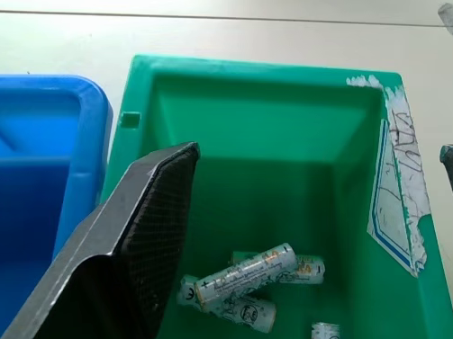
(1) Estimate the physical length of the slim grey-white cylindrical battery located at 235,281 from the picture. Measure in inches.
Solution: Probably 1.9 inches.
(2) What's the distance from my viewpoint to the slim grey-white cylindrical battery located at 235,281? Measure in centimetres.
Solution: Somewhere near 16.4 centimetres.
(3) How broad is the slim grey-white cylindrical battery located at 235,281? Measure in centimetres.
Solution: The slim grey-white cylindrical battery located at 235,281: about 1.4 centimetres.
